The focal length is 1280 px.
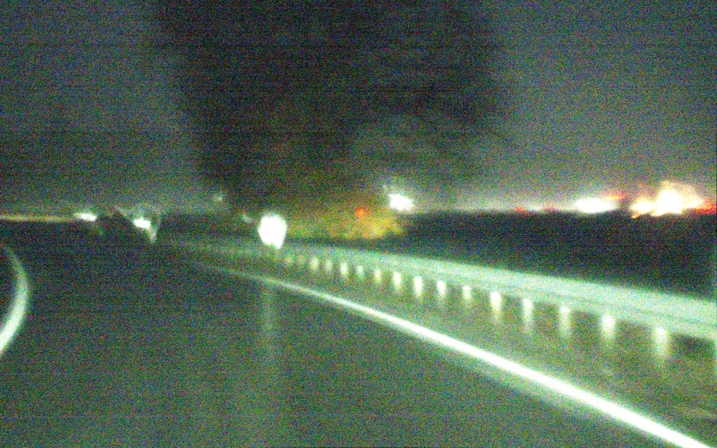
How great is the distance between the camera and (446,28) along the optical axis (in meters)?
32.5

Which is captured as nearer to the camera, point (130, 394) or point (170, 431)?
point (170, 431)

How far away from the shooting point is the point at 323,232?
35.4 m

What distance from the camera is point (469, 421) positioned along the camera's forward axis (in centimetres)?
916

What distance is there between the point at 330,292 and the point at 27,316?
21.1 feet

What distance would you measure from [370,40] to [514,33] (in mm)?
5536

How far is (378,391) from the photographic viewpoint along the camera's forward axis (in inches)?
411

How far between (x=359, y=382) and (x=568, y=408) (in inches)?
81.6

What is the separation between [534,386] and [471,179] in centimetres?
2283

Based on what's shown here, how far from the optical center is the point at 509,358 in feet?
41.3

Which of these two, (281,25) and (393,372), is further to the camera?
(281,25)

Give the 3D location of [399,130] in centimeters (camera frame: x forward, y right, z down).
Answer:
(3440, 117, -238)

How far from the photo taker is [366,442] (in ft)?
27.2

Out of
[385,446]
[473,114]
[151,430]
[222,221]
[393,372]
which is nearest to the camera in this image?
[385,446]

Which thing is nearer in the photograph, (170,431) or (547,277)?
(170,431)

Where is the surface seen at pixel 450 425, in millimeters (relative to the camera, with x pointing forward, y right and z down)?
(9050, 669, 1451)

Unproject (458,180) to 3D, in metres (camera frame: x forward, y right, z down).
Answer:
(32.20, 2.59, -0.99)

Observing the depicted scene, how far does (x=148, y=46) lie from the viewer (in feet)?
120

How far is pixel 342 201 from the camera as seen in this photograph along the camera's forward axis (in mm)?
34322

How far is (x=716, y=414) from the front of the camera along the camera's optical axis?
9.07m

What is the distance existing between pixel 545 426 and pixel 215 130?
4180 cm

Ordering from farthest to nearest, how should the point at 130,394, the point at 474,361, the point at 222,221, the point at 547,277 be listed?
1. the point at 222,221
2. the point at 547,277
3. the point at 474,361
4. the point at 130,394

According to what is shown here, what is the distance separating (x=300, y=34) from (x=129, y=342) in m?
21.9
